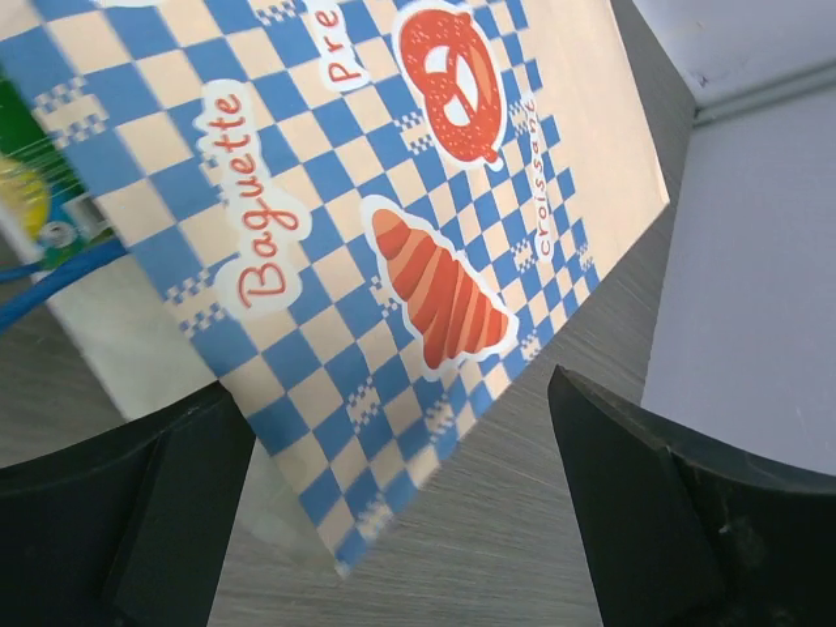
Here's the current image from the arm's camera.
Q1. Which gripper side, right or left, should face away from the green packet @ column 30, row 160 for a sideways push, as the camera sees it?
A1. right

Q2. Which half of the picture would contain the green packet @ column 30, row 160, right or left, after a flip that keeps the left and right edges where they are?
A2. left

